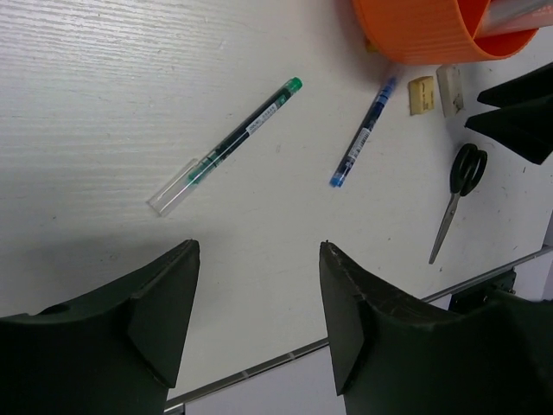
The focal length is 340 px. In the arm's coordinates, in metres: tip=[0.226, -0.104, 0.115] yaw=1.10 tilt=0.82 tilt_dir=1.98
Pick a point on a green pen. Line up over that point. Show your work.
Green pen: at (225, 147)
Where the gripper would land: (177, 200)
Offset right in the image ≈ 0.035 m
Offset up in the image ≈ 0.035 m
Image right, in the arm's axes = (cos(yaw), sin(yaw)) = (cos(1.10), sin(1.10)) = (0.454, 0.891)
Image up, in the arm's axes = (-sin(yaw), cos(yaw)) = (-0.891, 0.454)
Move = offset right × image right + offset up × image up = 0.035 × (0.454, 0.891) + 0.035 × (-0.891, 0.454) = (-0.015, 0.047) m
Goal = tip + move = (0.226, -0.104) + (-0.015, 0.047) = (0.211, -0.057) m
Length of the move = √((-0.015)² + 0.047²) = 0.049 m
Lined up before the move (within 0.02 m)? 0.049 ≥ 0.02, so no
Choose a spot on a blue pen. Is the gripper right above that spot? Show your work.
Blue pen: at (363, 131)
Where the gripper would land: (177, 200)
Offset right in the image ≈ 0.170 m
Offset up in the image ≈ 0.041 m
Image right, in the arm's axes = (cos(yaw), sin(yaw)) = (cos(1.10), sin(1.10)) = (0.454, 0.891)
Image up, in the arm's axes = (-sin(yaw), cos(yaw)) = (-0.891, 0.454)
Move = offset right × image right + offset up × image up = 0.170 × (0.454, 0.891) + 0.041 × (-0.891, 0.454) = (0.041, 0.170) m
Goal = tip + move = (0.226, -0.104) + (0.041, 0.170) = (0.267, 0.066) m
Length of the move = √(0.041² + 0.170²) = 0.175 m
Lined up (within 0.02 m)? 0.175 ≥ 0.02, so no
